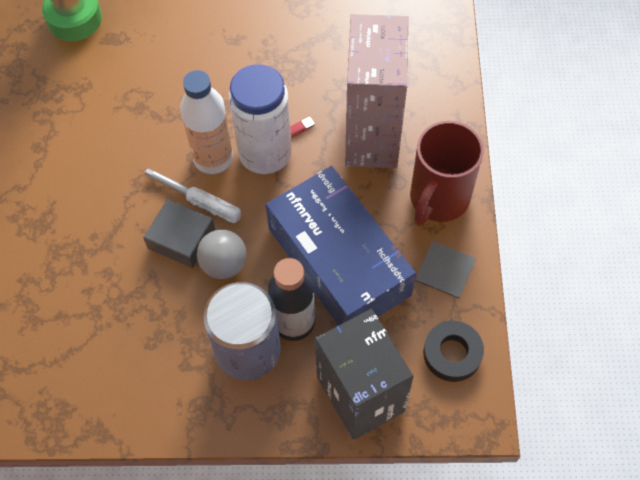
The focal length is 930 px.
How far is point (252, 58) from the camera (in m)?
1.231
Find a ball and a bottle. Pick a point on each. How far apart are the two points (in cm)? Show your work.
Ball: pixel (221, 254), depth ≈ 104.4 cm
Bottle: pixel (292, 300), depth ≈ 96.1 cm
Difference across the image ≈ 9.4 cm
Depth difference = 104.4 - 96.1 = 8.3 cm
Total distance = √(difference across the image² + depth difference²) = √(9.4² + 8.3²) = 12.5 cm
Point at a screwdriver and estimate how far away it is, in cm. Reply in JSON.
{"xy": [200, 198], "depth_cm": 111.7}
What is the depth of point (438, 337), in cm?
103.4
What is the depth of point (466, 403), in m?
1.020
